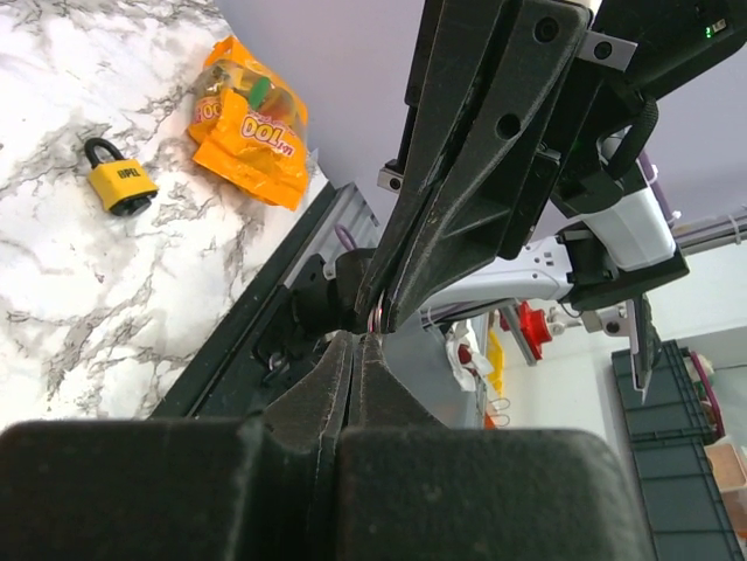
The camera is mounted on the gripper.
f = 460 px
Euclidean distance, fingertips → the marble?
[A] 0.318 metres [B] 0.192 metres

A

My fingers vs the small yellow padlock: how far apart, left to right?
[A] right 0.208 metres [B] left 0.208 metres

B

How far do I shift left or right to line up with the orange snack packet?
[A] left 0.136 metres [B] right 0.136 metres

A

